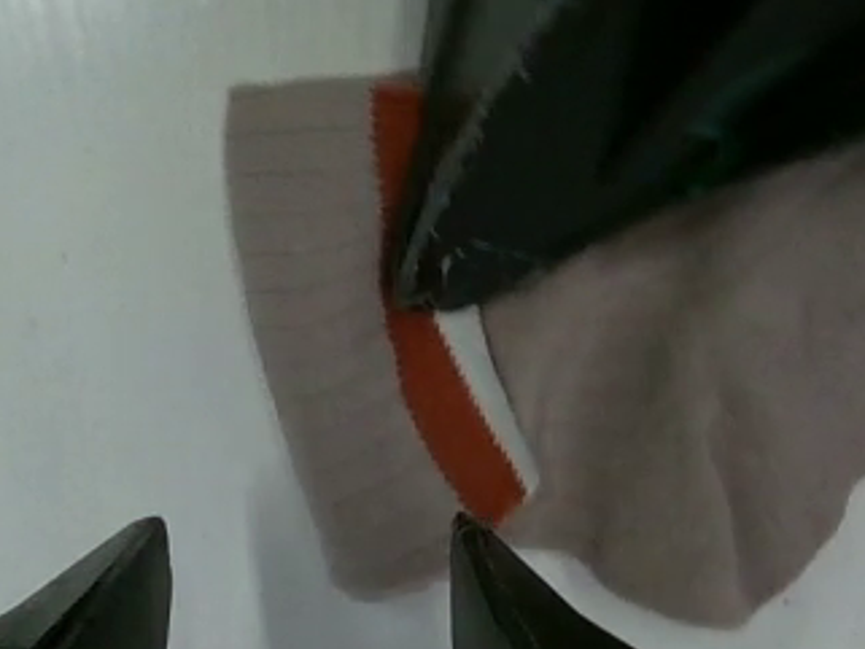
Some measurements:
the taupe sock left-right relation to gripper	right
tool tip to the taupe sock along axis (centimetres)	4.3
